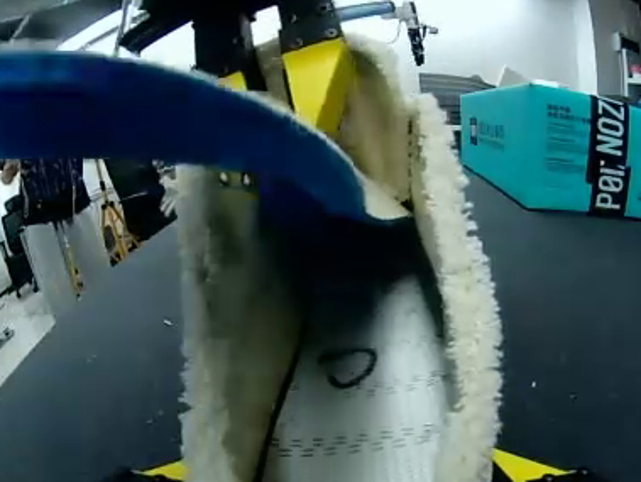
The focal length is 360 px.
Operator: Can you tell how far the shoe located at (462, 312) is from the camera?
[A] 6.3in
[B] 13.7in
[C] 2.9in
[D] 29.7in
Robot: C
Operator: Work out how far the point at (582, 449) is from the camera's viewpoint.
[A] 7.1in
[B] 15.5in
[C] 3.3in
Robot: C
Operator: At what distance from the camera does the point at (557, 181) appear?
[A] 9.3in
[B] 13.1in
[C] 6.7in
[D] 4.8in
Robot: B
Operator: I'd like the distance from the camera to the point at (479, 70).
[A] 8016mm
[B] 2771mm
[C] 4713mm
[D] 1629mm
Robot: B
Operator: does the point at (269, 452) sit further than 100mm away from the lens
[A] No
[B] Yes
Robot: A
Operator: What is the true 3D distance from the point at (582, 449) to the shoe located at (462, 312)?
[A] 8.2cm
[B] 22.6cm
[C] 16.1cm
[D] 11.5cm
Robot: A
